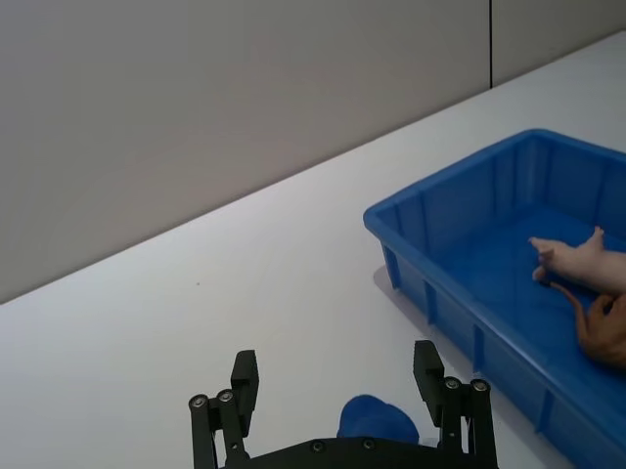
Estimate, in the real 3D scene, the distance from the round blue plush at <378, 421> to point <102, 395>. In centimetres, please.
21.6 centimetres.
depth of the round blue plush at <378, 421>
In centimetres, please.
19.5 centimetres.
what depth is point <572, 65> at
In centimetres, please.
59.0 centimetres.
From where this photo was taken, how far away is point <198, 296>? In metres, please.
0.358 metres.
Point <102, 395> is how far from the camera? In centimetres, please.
28.8 centimetres.
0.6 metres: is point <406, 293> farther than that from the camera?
Nope.
